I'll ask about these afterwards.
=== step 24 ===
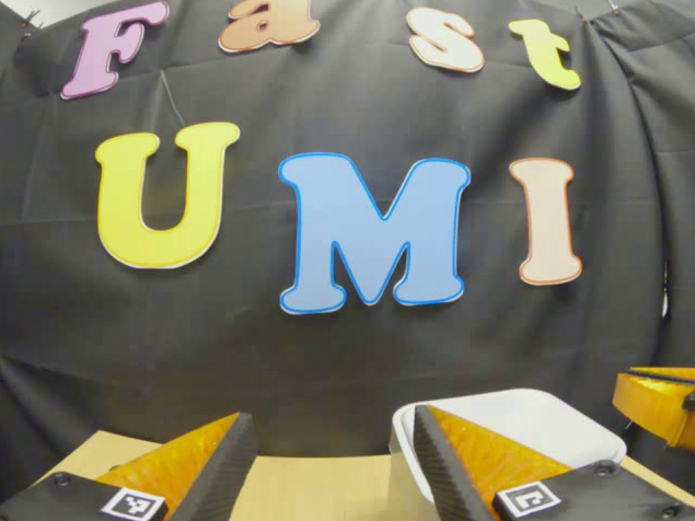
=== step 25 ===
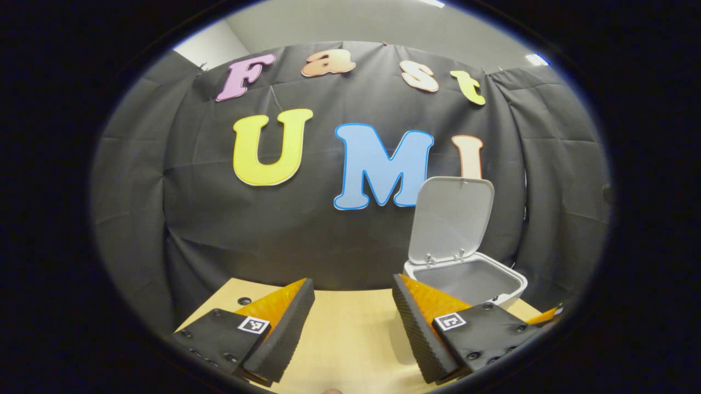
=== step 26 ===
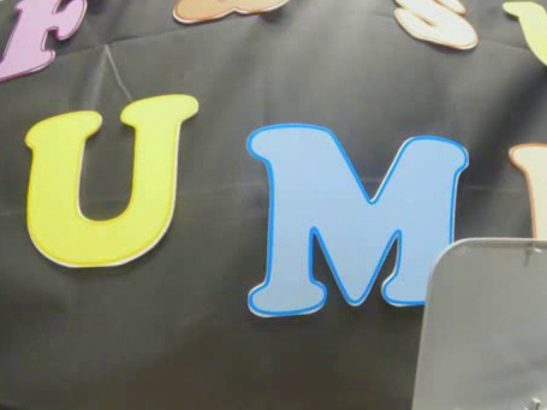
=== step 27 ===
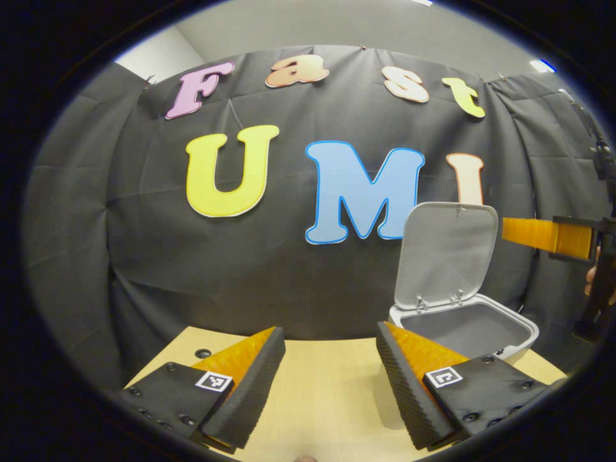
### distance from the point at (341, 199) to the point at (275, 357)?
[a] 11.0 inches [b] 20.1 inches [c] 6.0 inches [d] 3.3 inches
b

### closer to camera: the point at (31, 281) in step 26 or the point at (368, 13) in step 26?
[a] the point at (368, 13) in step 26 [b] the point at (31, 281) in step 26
b

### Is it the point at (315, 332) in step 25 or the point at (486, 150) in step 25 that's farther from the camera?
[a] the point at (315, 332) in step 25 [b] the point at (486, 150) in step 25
b

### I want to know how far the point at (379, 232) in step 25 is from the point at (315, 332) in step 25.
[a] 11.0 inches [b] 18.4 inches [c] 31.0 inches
b

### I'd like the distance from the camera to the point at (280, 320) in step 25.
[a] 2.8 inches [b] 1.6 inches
a

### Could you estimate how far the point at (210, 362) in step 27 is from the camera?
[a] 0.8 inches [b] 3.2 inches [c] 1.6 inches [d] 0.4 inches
b

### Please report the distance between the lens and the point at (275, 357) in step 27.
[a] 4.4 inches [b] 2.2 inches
a

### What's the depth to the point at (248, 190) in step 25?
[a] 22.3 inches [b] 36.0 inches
a

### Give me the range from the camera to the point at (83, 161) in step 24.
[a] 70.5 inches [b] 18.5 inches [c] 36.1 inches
b

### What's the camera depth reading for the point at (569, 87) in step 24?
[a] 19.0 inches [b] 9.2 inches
a

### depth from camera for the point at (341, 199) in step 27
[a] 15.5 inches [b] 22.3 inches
b

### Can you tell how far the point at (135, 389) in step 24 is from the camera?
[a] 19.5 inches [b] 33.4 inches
a

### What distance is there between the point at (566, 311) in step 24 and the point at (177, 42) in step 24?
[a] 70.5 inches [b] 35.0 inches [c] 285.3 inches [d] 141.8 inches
b

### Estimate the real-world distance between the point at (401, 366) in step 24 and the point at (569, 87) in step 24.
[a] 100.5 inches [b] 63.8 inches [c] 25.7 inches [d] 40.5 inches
c

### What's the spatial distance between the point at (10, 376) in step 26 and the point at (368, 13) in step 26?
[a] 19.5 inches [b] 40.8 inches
b

